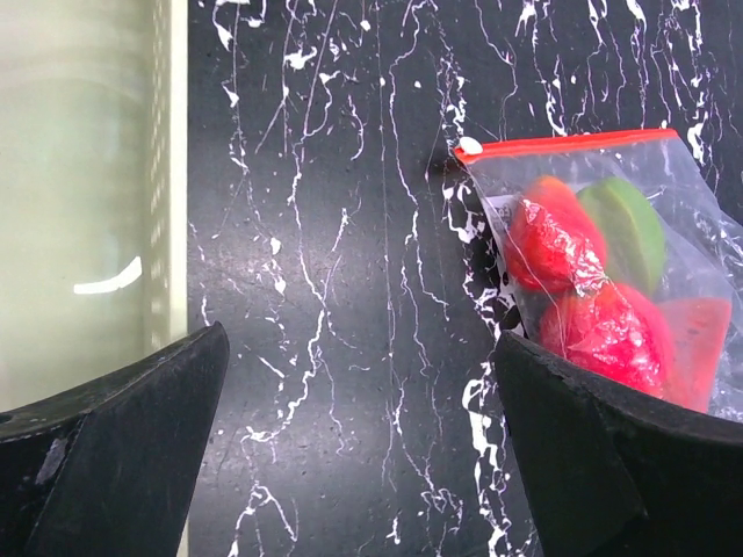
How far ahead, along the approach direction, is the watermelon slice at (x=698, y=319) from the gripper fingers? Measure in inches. 4.0 in
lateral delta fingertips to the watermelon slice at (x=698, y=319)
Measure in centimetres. right 23.6 cm
